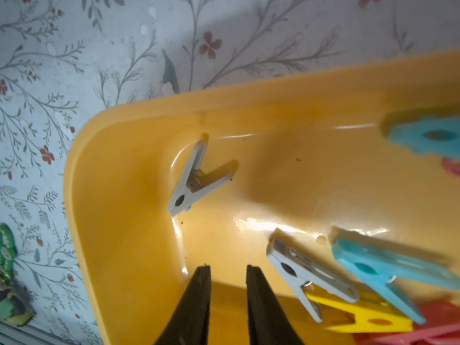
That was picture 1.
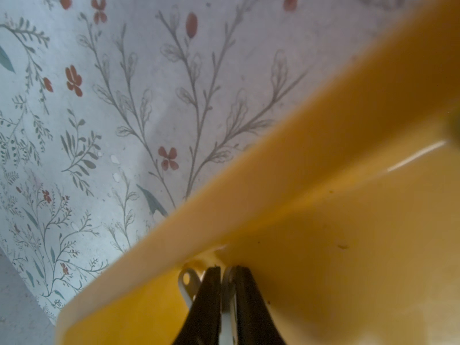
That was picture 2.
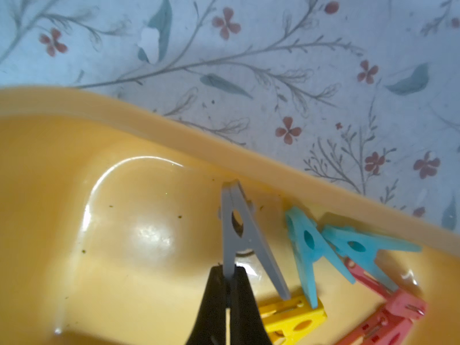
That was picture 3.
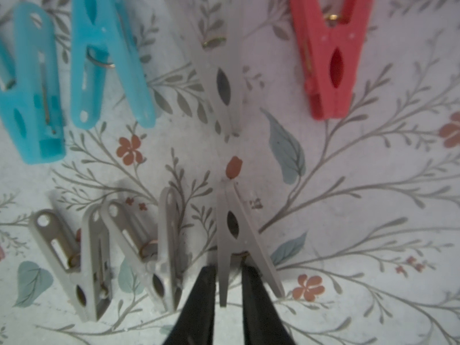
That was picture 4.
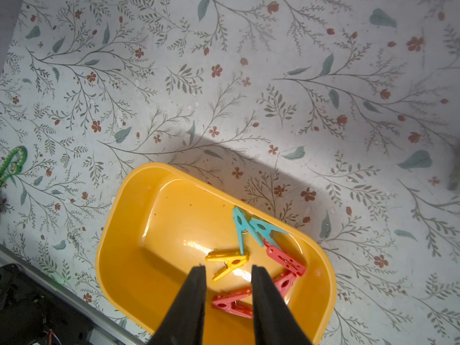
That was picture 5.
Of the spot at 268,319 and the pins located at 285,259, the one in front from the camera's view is the spot at 268,319.
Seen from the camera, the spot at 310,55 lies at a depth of 25.2cm.
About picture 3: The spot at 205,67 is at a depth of 10.3cm.
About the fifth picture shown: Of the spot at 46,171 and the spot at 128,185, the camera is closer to the spot at 128,185.
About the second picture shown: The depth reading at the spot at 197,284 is 10.3cm.
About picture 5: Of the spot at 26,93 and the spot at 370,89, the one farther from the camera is the spot at 26,93.
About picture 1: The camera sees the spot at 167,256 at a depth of 15.4cm.
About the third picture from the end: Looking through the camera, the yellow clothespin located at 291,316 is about 11.5cm away.
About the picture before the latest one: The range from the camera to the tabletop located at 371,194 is 8.7cm.
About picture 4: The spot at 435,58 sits 7.4cm from the camera.
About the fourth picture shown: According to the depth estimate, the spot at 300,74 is 7.8cm from the camera.
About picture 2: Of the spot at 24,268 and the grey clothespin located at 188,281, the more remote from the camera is the spot at 24,268.
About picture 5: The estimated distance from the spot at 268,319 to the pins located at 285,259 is 18.1cm.
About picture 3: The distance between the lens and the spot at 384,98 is 11.5cm.
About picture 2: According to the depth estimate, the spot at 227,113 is 8.3cm from the camera.
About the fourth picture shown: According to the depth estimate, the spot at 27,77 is 7.2cm from the camera.
